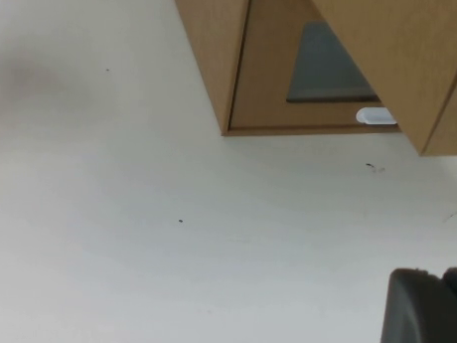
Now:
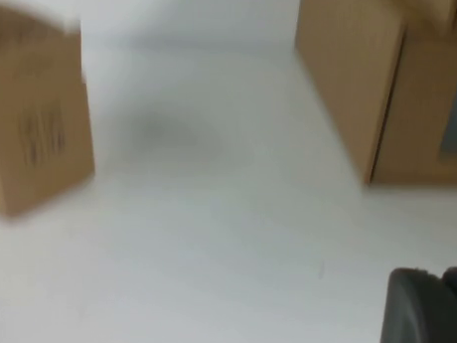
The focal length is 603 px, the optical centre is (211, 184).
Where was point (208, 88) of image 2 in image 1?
[83, 28]
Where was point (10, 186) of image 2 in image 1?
out of view
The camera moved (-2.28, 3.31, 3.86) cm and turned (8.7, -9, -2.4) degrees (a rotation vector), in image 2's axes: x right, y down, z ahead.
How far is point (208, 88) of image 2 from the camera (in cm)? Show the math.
Same point in image 1: (83, 28)
Lens distortion: small
Without the rotation = (83, 28) rotated by (-8.7, 9, 2.4) degrees = (186, 122)
Shift in y = 122 - 88 = 34 px
Pixels from centre = 122 - 184 = -62 px
Depth = (focal length * move down - pixels from centre * move ahead) / shift = (603 * 3.31 - (-62) * 3.86) / 34 = (1995.93 - (-239.32)) / 34 = 2235.25 / 34 = 65.7 cm
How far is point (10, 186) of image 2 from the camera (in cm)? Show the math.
Same point in image 1: out of view, so can't triangulate
Depth ~ 41.1 cm
